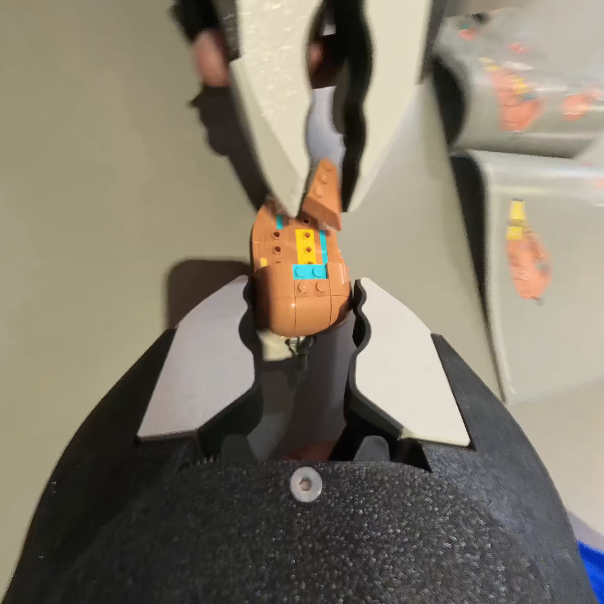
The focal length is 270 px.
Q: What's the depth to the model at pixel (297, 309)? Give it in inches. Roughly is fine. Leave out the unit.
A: 5
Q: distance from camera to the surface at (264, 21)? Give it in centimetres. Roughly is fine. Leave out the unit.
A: 8
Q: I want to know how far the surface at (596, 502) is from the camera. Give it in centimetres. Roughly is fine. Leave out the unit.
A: 18
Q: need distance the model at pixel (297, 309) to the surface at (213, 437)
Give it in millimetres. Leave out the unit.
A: 62
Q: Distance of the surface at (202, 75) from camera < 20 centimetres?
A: Yes.
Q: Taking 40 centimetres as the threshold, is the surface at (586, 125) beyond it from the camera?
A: No.
